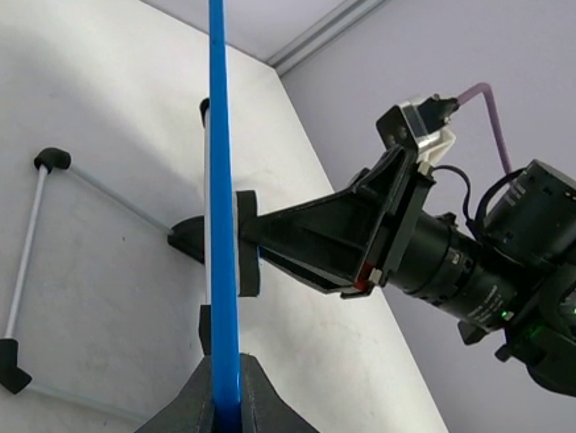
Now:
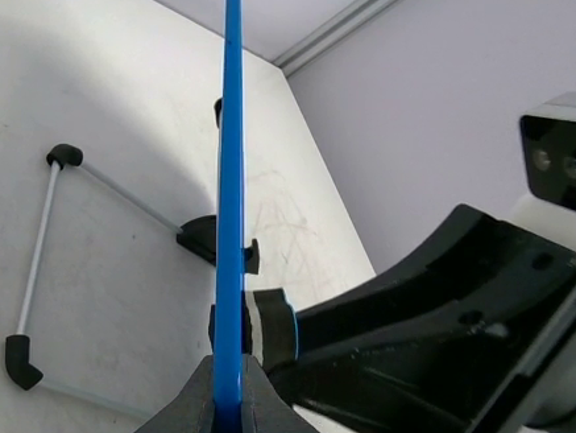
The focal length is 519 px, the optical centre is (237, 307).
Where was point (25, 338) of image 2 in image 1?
[13, 342]
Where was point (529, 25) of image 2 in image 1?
[520, 20]
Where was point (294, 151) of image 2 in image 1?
[288, 150]
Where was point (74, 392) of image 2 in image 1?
[63, 395]
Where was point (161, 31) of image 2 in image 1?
[151, 32]
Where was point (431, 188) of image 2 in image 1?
hidden
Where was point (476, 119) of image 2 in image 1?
[469, 115]
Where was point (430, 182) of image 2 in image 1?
hidden
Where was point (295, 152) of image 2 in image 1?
[289, 151]
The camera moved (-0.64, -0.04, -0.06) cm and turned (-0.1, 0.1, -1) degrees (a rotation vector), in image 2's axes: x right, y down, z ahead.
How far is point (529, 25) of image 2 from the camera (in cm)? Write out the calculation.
Match in image 1: (520, 20)
Lens distortion: small
With the camera's turn undone = (520, 20) rotated by (0.1, -0.1, 1) degrees = (524, 24)
Shift in x = 524 − 529 = -5 px, too small to triangulate
Estimated depth ≈ 67.9 cm
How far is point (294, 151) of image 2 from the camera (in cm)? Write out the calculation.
Match in image 1: (288, 150)
Lens distortion: small
With the camera's turn undone = (288, 150) rotated by (0.1, -0.1, 1) degrees = (290, 150)
Shift in x = 290 − 294 = -4 px, too small to triangulate
Estimated depth ≈ 69.1 cm
